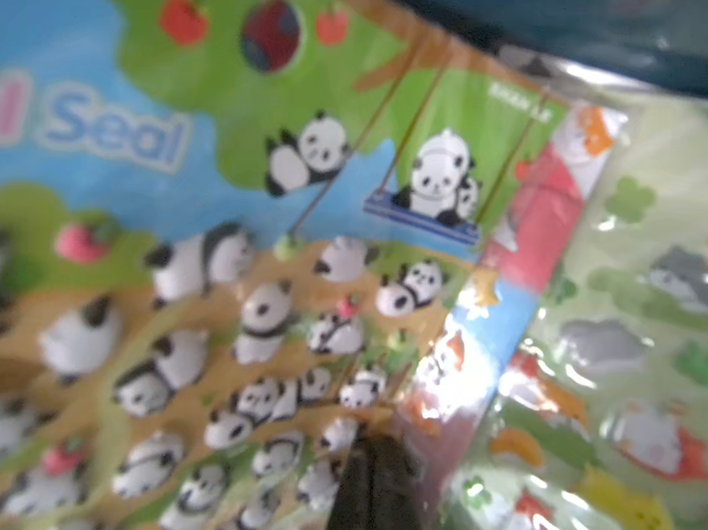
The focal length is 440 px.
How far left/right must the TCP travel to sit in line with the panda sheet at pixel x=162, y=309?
left 31 millimetres
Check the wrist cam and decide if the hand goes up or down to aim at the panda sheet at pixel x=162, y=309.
up
